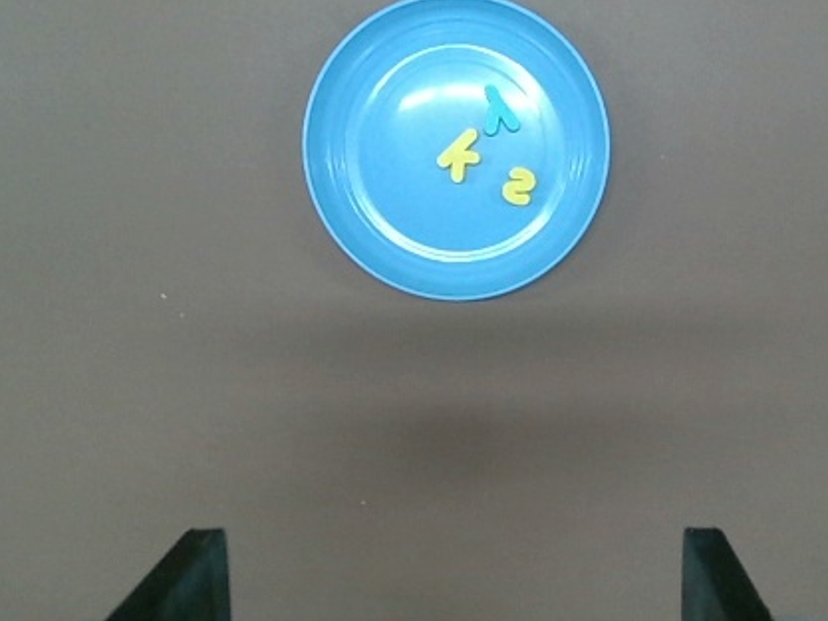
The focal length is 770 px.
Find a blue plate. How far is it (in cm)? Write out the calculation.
Location: (457, 131)
Endpoints: (304, 145), (608, 145)
Span in pixels = 608 - 304 = 304 px
Actual span ≈ 19.7 cm
Depth = focal length * actual span / span in pixels = 770 * 19.7 / 304 = 49.9 cm
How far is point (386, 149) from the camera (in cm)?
51.3
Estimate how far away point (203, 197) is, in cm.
52.5
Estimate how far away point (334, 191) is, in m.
0.509
